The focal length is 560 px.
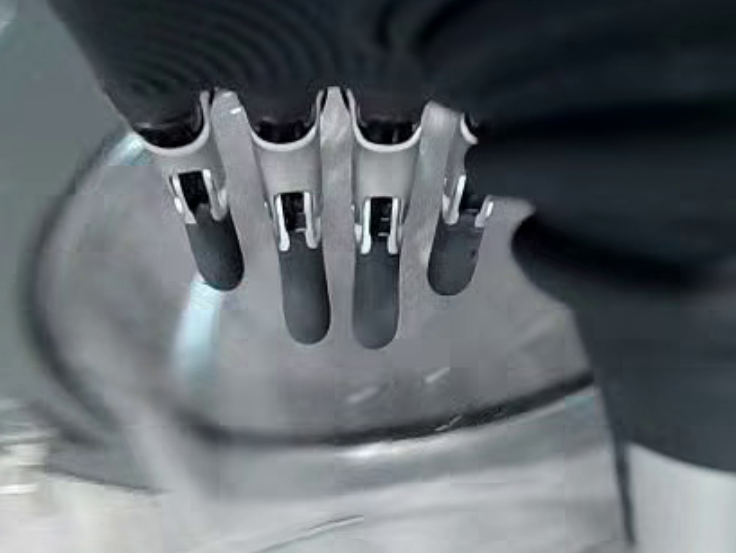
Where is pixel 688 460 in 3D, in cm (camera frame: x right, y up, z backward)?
(3.7, -2.1, -6.6)

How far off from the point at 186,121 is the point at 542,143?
0.247 ft

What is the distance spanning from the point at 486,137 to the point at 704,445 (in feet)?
0.145

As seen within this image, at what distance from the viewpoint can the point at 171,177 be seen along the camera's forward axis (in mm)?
138

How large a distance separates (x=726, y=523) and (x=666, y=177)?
0.041 m

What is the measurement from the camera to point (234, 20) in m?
0.077

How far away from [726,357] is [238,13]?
2.76 inches

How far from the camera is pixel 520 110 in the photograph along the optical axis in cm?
6.8

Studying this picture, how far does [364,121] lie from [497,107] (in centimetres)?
4.9

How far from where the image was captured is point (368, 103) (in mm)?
104

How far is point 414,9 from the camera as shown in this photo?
0.067 m

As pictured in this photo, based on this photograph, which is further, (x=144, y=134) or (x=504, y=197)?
(x=144, y=134)

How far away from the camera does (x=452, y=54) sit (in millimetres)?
70

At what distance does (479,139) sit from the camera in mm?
76

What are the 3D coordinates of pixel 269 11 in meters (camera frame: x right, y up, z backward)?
(-0.013, 0.034, -0.075)

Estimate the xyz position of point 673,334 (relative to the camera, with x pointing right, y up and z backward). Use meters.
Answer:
(0.033, -0.006, -0.061)

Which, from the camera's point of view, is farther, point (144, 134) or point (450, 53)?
point (144, 134)

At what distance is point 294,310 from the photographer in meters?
0.178

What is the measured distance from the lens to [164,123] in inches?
4.45
